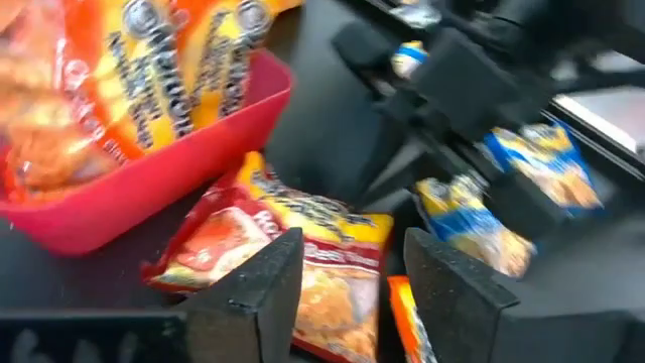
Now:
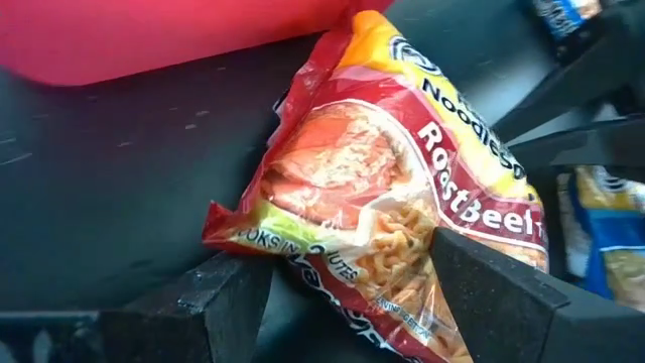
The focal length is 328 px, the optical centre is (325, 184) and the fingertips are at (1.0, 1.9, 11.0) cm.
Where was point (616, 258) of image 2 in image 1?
[450, 242]
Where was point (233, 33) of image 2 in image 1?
[169, 191]
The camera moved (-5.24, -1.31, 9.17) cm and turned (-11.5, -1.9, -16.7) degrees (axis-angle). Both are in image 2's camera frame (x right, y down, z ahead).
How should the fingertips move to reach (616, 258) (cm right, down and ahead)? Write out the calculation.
Same point in image 1: (450, 242)
Lens distortion: small
Without the rotation = (450, 242) rotated by (11.5, 1.9, 16.7) degrees = (447, 211)
Disparity in x = 447 - 616 = -169 px
Pixels from centre = 447 - 325 = 122 px
Depth = (focal length × move right - pixels from centre × move ahead) / disparity = (328 × (-5.24) - 122 × 9.17) / (-169) = (-1718.72 - 1118.74) / (-169) = -2837.46 / (-169) = 16.8 cm
Right of the camera ≈ 15.1 cm
Down from the camera ≈ 3.8 cm
From the fingertips = (right, down, depth) - fingertips = (15.1, 3.8, 16.8) - (1.0, 1.9, 11.0) = (14.1, 1.9, 5.8) cm
Would the fingertips close on that exact spot? no
